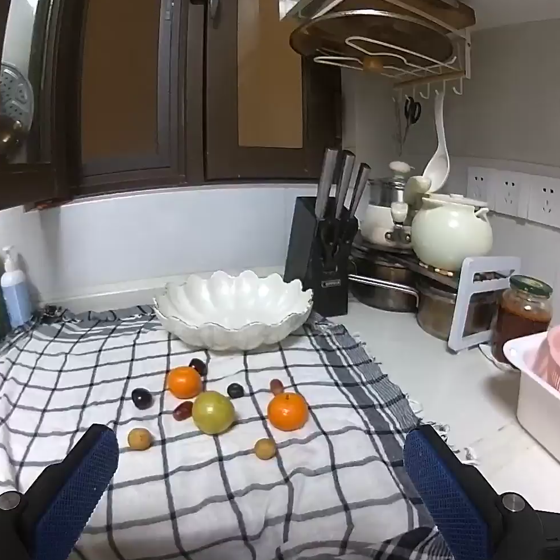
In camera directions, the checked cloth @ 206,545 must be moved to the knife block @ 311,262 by 14.5 centimetres right, 31.6 centimetres up and 38.7 centimetres forward.
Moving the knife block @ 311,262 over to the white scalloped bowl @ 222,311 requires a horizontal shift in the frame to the left.
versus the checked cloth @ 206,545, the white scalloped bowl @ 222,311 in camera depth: farther
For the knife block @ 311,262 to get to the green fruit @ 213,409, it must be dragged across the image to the left.
